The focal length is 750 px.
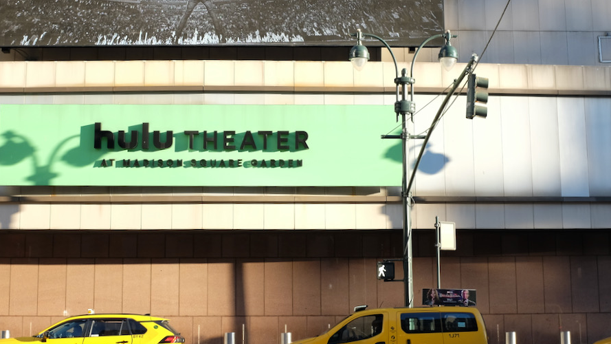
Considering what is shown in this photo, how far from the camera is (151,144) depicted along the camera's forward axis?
22.7 meters

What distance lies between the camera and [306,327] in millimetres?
23827

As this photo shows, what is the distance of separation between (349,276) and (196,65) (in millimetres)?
8301

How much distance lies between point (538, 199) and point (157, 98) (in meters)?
12.1

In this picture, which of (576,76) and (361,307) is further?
(576,76)

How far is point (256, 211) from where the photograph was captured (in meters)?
22.7

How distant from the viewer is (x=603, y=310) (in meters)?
24.5

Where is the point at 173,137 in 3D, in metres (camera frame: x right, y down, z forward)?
(-4.02, -1.06, 22.73)

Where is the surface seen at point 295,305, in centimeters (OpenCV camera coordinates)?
(-31, 429, 2395)

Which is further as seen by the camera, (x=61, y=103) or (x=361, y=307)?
(x=61, y=103)

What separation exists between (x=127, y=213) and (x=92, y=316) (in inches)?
284

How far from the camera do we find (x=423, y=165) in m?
23.1

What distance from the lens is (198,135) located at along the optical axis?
22.8 m

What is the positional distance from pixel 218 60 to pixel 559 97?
11025mm

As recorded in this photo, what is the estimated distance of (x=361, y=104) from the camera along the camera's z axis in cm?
2325

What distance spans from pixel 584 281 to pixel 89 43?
58.9 feet

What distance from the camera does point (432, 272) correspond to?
24.6 meters

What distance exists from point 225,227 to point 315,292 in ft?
12.5

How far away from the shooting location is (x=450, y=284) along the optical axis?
2437cm

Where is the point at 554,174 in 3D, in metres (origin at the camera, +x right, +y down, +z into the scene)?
(7.72, 0.08, 23.33)
